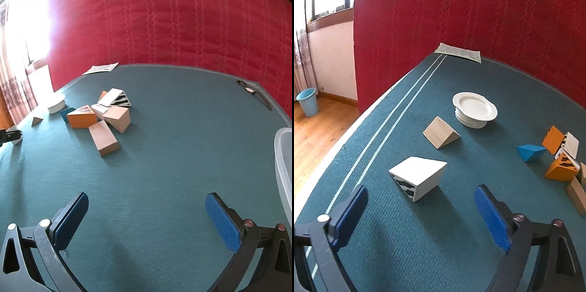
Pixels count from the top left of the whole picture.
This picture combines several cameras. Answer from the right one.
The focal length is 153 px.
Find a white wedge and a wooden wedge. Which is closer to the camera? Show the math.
White wedge: at (418, 177), depth ≈ 10.9 cm
Wooden wedge: at (440, 136), depth ≈ 17.1 cm
Depths: 10.9 < 17.1
Closer to the camera: white wedge
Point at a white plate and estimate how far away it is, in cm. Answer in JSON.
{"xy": [475, 111], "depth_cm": 19.4}
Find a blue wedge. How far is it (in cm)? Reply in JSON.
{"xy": [530, 152], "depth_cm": 15.5}
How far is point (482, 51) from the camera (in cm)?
44.9
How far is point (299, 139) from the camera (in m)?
1.06
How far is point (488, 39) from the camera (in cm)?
41.0
